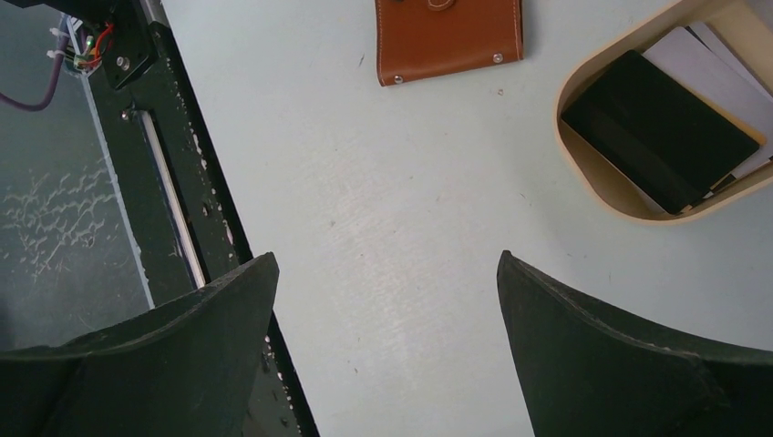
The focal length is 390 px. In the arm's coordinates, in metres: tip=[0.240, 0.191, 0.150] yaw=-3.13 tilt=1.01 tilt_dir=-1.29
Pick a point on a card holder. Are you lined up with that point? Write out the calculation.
Card holder: pixel (444, 36)
Where the gripper would land if it went straight down: (463, 254)
Error right in the image ≈ -0.008 m
Error up in the image ≈ 0.153 m
Image right, in the arm's axes = (cos(yaw), sin(yaw)) = (cos(-3.13), sin(-3.13)) = (-1.000, -0.012)
Image up, in the arm's axes = (-sin(yaw), cos(yaw)) = (0.012, -1.000)
Move = error right × image right + error up × image up = -0.008 × (-1.000, -0.012) + 0.153 × (0.012, -1.000) = (0.010, -0.153) m
New position = tip + move = (0.240, 0.191) + (0.010, -0.153) = (0.250, 0.038) m
Distance to move = √(0.010² + (-0.153)²) = 0.153 m
Lined up (within 0.02 m)? 0.153 ≥ 0.02, so no
